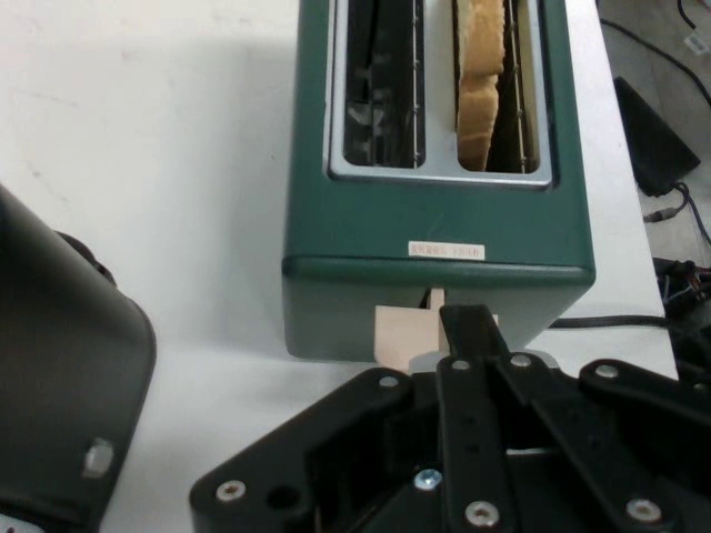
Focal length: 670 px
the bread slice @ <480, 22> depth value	246 mm.
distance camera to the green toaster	269 mm.
